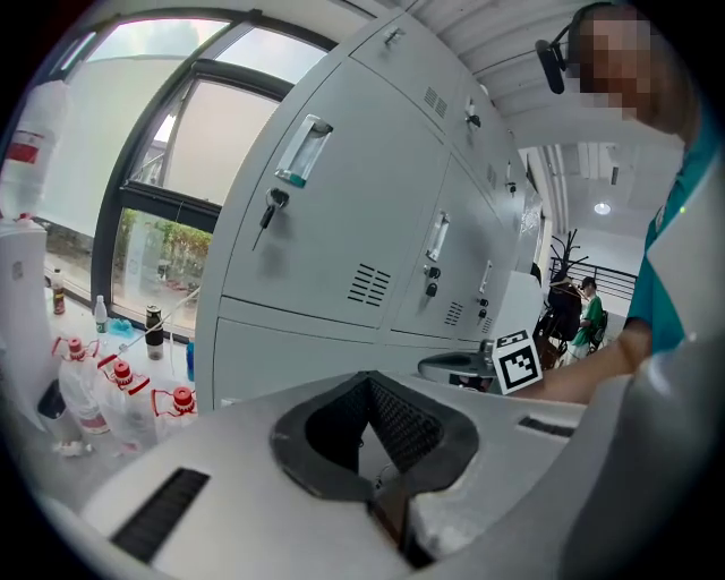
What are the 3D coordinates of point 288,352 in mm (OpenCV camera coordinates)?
(-119, 100, 246)

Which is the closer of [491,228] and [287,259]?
[287,259]

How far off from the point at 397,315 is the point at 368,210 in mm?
203

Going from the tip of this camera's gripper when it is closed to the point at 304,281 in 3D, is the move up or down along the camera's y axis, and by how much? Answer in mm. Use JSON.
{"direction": "up", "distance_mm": 64}

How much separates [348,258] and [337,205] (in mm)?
81

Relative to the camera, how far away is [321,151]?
198 millimetres

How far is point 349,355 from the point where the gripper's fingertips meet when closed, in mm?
208

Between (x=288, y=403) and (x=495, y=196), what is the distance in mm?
695

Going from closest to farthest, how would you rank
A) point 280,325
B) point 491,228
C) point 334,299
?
point 280,325, point 334,299, point 491,228

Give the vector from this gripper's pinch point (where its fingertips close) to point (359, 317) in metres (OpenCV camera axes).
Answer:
(-0.016, -0.004, 0.184)

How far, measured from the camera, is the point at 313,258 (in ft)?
0.765

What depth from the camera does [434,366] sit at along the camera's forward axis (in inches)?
10.50

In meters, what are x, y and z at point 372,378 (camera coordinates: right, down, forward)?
(0.005, 0.057, 0.101)

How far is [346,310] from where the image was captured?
0.278 m

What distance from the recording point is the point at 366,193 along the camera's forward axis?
0.806 ft

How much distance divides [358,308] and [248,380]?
0.217 m

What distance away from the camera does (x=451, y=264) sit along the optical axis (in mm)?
386

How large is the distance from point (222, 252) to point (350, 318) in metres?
0.212

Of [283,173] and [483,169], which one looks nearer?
[283,173]

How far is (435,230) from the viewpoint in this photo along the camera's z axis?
335 mm

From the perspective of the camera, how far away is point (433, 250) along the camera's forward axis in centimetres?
34.4

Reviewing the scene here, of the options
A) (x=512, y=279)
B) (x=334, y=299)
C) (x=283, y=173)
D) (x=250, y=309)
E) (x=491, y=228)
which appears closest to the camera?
(x=283, y=173)

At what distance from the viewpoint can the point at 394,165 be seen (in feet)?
0.838

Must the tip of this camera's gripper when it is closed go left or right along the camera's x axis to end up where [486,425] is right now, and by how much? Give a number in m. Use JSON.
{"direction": "right", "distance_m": 0.035}

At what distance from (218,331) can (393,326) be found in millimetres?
300

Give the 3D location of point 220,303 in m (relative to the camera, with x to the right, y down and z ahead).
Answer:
(-0.188, 0.018, 0.185)

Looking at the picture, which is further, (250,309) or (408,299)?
(408,299)
